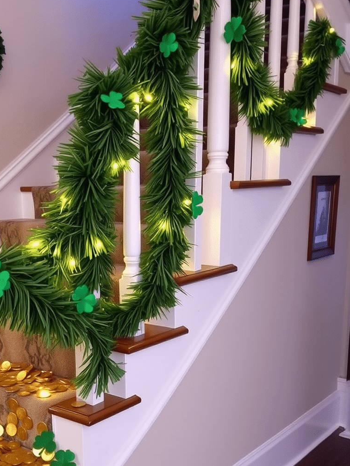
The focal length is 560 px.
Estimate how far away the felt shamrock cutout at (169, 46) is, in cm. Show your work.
Edge pixels: (159, 50), (175, 36)
Actual span ≈ 5.7 cm
Span in the image = √((175 − 159)² + (50 − 36)²) = 21 px
Distance from the camera = focal length × actual span / span in the image = 560 × 5.7 / 21 = 152.0 cm
